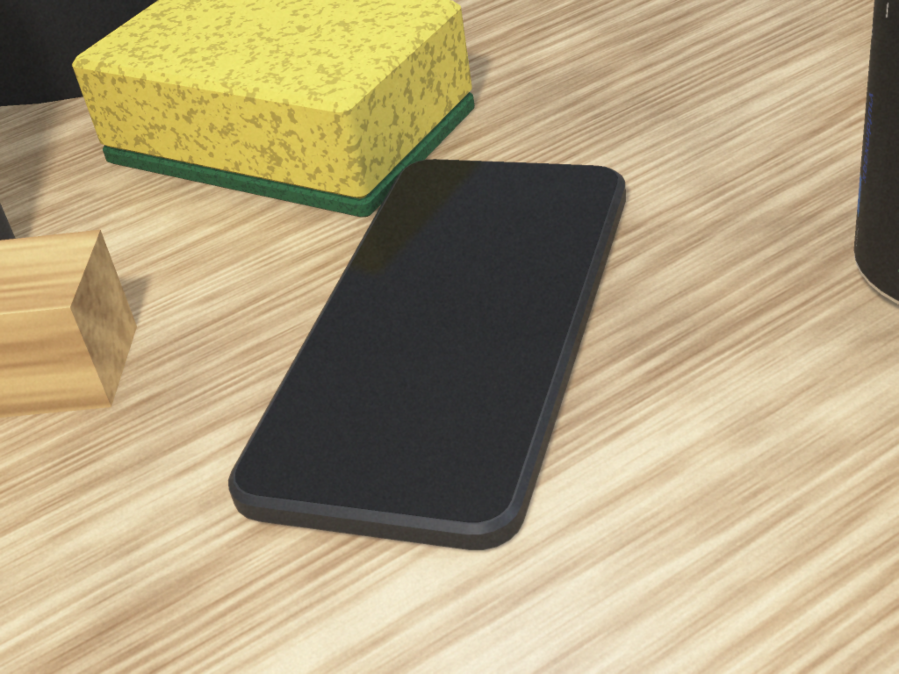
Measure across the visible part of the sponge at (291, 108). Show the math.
True span ~ 12.3 cm
Opposite edges: (88, 108), (472, 108)
Apparent span = 472 - 88 = 384 px
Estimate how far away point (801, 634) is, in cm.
24.3
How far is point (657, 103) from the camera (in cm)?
40.3
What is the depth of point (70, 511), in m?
0.296
